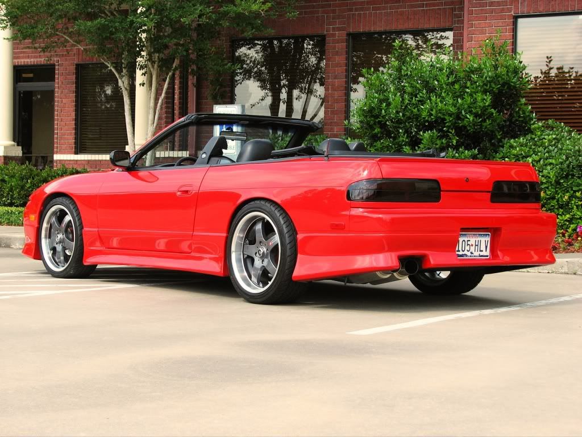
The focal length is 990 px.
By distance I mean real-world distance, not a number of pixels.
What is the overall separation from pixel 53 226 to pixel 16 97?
43.4 feet

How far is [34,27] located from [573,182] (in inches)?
348

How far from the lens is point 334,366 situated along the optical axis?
5.02 meters

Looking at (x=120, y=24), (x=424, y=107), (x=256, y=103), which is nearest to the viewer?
(x=424, y=107)

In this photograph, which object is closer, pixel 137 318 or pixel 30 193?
pixel 137 318

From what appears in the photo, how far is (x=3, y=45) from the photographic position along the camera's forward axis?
20.0 meters

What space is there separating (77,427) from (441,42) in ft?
45.5

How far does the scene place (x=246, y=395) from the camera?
4.36 meters

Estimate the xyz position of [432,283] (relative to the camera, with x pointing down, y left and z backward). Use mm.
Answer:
(551, -1201, -8383)

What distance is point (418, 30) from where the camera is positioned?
1688 centimetres

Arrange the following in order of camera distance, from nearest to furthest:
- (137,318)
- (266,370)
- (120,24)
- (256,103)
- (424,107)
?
(266,370) < (137,318) < (424,107) < (120,24) < (256,103)

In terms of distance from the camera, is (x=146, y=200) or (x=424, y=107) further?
(x=424, y=107)

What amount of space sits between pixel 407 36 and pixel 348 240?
10846 millimetres

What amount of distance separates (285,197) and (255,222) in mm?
472

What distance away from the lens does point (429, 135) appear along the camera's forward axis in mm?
12742

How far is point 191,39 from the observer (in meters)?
16.0

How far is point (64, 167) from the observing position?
18172 millimetres

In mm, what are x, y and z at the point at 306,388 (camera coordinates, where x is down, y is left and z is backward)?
(774, -71, -4500)

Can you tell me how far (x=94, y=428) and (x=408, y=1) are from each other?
553 inches

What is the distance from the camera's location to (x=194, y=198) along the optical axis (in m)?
7.89

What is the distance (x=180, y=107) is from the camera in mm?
18812

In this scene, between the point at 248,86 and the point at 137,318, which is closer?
the point at 137,318

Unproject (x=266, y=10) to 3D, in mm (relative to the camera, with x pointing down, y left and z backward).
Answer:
(-3479, 404, -16578)
